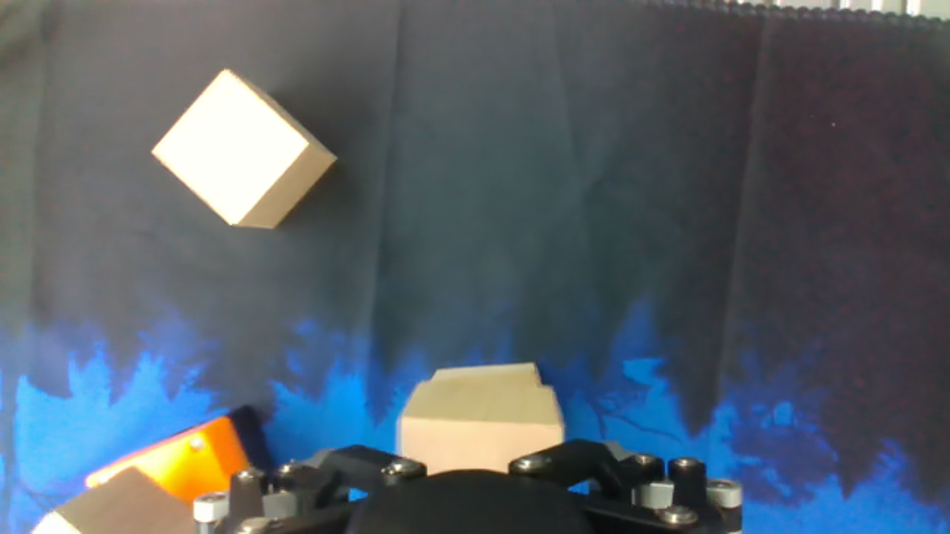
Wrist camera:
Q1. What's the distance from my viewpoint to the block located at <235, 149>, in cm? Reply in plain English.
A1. It's about 36.3 centimetres away.

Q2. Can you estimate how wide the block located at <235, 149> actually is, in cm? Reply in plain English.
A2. roughly 7.9 centimetres

